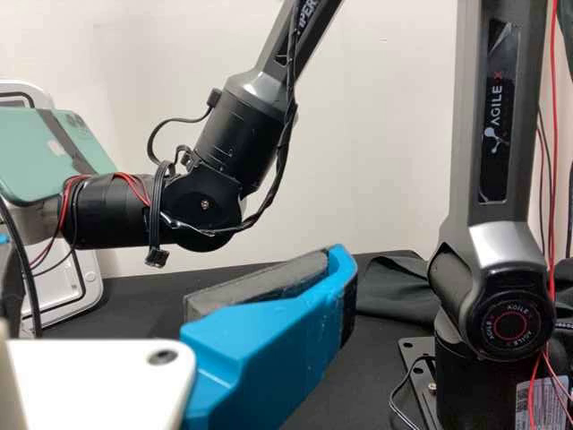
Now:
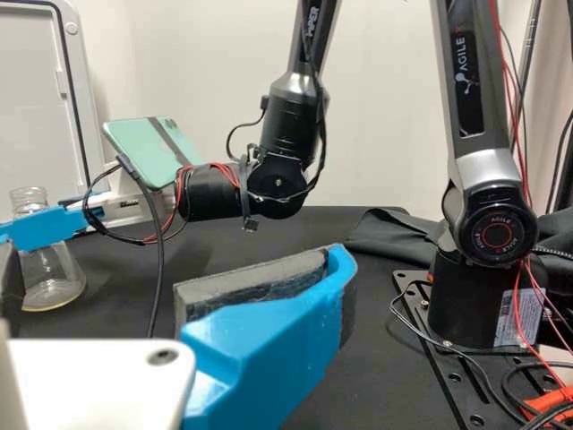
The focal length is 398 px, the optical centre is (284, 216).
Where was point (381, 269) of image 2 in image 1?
[386, 335]
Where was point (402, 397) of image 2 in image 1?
out of view
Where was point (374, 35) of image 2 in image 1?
[358, 78]
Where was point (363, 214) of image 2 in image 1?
[369, 263]
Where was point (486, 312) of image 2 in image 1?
[501, 408]
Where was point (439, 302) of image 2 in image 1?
[446, 395]
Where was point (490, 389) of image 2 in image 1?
out of view
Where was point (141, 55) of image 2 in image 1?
[125, 125]
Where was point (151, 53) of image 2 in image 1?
[134, 122]
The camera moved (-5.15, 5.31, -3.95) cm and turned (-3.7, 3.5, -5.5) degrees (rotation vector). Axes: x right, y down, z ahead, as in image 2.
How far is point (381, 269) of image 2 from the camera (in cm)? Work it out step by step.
Match in image 1: (386, 335)
Lens distortion: small
With the camera's turn undone = (386, 335) rotated by (3.7, -3.5, 5.5) degrees = (349, 314)
Disparity in y = 314 - 269 = 45 px
Pixels from centre = 314 - 216 = 98 px
Depth = (focal length × move down - pixels from centre × move ahead) / disparity = (398 × 5.31 - 98 × (-3.95)) / 45 = (2113.38 - (-387.1)) / 45 = 2500.48 / 45 = 55.6 cm
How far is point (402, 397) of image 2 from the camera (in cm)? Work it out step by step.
Match in image 1: out of view, so can't triangulate
Estimated depth ≈ 33.5 cm
